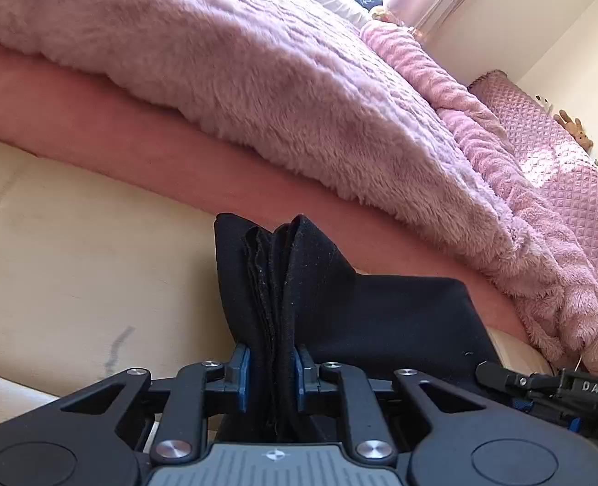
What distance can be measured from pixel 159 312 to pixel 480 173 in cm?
97.1

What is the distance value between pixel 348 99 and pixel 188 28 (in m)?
0.16

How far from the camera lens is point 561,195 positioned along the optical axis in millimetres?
1289

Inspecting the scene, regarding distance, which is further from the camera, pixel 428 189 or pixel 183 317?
pixel 428 189

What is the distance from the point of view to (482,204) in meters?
0.41

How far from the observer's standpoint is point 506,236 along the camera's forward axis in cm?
44.3

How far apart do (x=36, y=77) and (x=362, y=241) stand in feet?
1.14

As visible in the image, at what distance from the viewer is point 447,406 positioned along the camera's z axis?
7.8 cm

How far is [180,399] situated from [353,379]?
0.159 ft

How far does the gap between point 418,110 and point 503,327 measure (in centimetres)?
64.2

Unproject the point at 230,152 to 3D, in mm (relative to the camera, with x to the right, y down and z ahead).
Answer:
(-59, -81, 291)

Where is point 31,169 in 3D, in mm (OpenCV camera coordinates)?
(-180, -54, 176)

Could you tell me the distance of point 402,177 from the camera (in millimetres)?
345

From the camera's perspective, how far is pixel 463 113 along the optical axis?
1.12m

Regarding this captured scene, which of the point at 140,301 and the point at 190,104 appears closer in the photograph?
the point at 140,301

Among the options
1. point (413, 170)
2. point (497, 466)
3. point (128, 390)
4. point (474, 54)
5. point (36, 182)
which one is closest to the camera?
point (497, 466)

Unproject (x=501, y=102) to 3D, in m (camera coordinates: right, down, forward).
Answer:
(1.302, -0.906, 1.755)

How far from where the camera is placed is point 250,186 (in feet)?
0.95

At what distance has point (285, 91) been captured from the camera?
0.28m

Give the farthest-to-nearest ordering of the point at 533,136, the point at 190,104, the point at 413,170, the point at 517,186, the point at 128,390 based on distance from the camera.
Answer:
the point at 533,136, the point at 517,186, the point at 413,170, the point at 190,104, the point at 128,390

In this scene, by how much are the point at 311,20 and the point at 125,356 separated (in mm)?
1121

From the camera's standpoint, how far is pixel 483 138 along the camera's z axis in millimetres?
961
